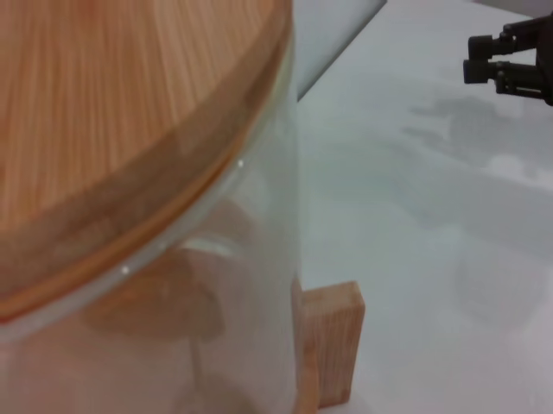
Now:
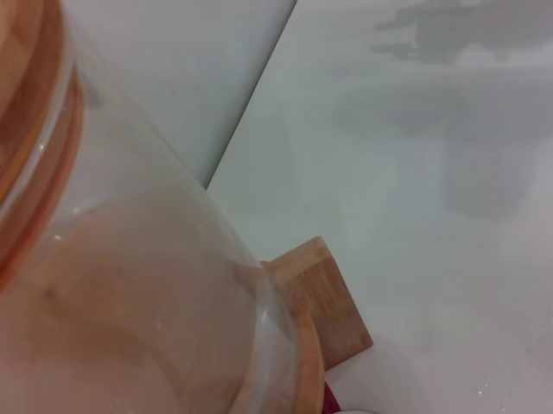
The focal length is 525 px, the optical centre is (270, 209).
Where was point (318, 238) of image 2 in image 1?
[354, 283]
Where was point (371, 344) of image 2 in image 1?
[348, 400]
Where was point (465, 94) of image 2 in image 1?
[482, 193]
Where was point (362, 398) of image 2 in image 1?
out of view
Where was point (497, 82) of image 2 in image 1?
[513, 192]
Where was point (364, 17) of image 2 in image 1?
[404, 95]
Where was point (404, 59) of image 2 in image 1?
[433, 145]
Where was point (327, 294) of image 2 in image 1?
[339, 341]
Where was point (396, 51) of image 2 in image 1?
[427, 135]
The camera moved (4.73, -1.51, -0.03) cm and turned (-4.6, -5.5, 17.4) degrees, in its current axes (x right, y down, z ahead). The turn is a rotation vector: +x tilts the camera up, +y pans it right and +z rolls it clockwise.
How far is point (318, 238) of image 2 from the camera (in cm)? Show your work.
Match in image 1: (354, 283)
Lens distortion: small
With the camera's turn undone = (354, 283) rotated by (4.6, 5.5, -17.4) degrees = (418, 206)
Disparity in x = 418 − 318 = 100 px
Pixels from centre = 418 − 270 = 148 px
Depth = (focal length × move right − pixels from centre × move ahead) ÷ disparity = (525 × 4.73 − 148 × (-0.03)) ÷ 100 = (2483.25 − (-4.44)) ÷ 100 = 2487.69 ÷ 100 = 24.9 cm
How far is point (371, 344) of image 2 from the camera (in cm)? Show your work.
Match in image 1: (348, 400)
Lens distortion: small
With the camera's turn undone = (348, 400) rotated by (4.6, 5.5, -17.4) degrees = (445, 319)
Disparity in x = 445 − 371 = 74 px
Pixels from centre = 445 − 270 = 175 px
Depth = (focal length × move right − pixels from centre × move ahead) ÷ disparity = (525 × 4.73 − 175 × (-0.03)) ÷ 74 = (2483.25 − (-5.25)) ÷ 74 = 2488.5 ÷ 74 = 33.6 cm
